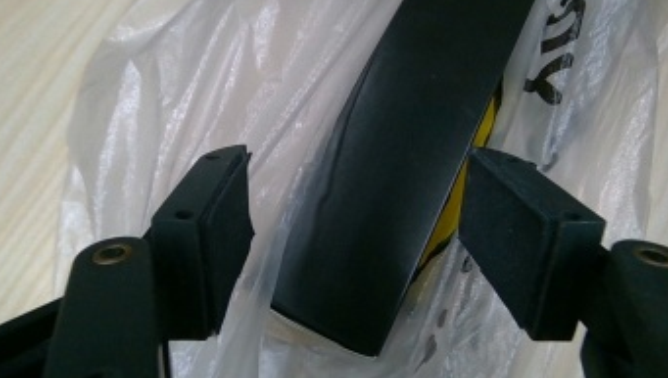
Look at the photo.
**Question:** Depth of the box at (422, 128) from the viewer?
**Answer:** About 0.158 metres.

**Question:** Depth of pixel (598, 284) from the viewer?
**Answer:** About 0.074 metres.

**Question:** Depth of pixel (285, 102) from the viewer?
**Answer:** About 0.216 metres.

